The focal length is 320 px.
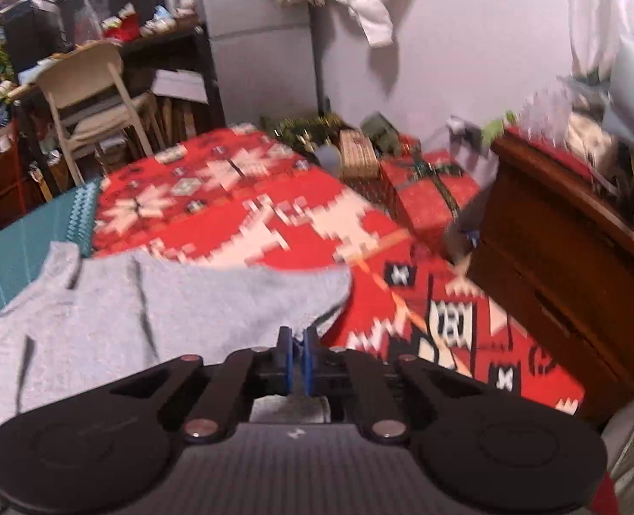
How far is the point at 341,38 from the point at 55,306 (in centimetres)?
150.2

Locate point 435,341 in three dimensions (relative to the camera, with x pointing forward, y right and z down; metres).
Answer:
(0.183, 0.074, 0.051)

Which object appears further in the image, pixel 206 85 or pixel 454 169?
pixel 206 85

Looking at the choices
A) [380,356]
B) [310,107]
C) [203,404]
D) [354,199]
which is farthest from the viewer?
[310,107]

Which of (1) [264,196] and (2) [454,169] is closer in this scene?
(1) [264,196]

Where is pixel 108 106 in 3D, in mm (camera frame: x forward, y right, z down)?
(1340, -1130, -840)

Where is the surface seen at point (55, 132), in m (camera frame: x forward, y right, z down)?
(1.207, -1.409, -0.690)

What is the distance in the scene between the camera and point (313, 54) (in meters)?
1.381

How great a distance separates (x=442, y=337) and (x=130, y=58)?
1.699 meters

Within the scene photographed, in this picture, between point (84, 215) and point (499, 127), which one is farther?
point (499, 127)

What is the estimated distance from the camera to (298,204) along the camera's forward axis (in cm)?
29.8

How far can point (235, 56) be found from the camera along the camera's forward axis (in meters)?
1.221

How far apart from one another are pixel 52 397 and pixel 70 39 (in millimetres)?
1918

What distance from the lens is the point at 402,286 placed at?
217mm

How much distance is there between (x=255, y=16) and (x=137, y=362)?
59.35 inches

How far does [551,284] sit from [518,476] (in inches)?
22.08

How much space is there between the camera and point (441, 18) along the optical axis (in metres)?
0.763

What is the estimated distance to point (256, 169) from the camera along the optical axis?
1.172ft

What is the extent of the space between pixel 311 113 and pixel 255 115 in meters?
0.318

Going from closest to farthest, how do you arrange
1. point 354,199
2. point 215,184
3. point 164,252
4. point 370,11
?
1. point 164,252
2. point 354,199
3. point 215,184
4. point 370,11

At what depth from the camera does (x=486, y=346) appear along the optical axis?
174mm

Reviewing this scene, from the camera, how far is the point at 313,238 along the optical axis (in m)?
0.261

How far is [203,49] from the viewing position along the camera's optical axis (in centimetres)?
116.2
